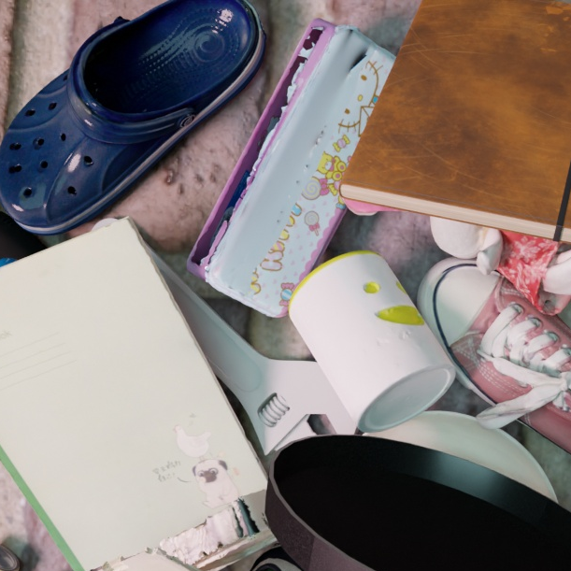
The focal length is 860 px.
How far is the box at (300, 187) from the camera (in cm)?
63.6
